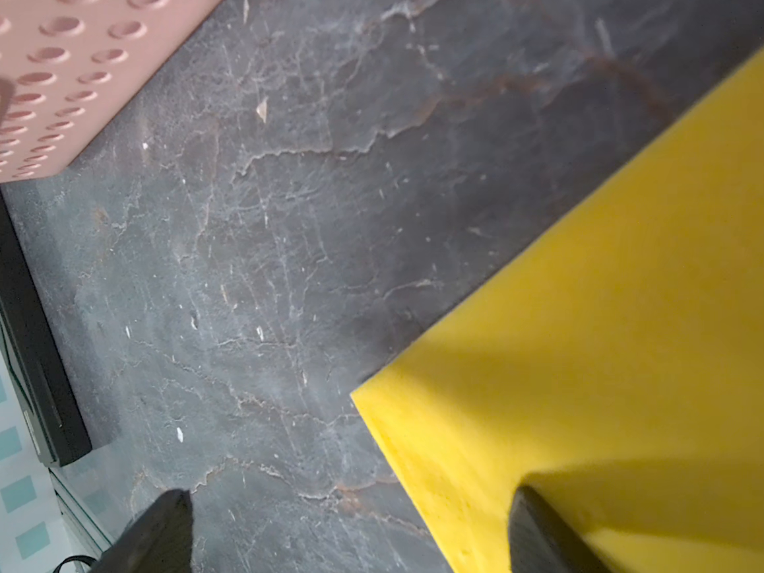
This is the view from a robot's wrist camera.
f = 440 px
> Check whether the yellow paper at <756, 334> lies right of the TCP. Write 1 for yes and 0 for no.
1
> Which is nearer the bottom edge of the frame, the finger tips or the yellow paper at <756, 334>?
the finger tips
